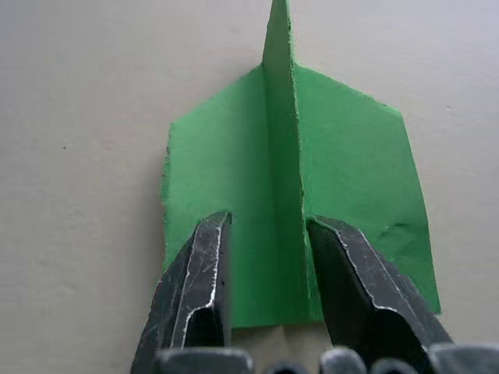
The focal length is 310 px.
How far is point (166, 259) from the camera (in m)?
0.10
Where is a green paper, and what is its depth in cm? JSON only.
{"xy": [288, 146], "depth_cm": 11.1}
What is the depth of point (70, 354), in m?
0.09
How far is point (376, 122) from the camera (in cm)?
12.7
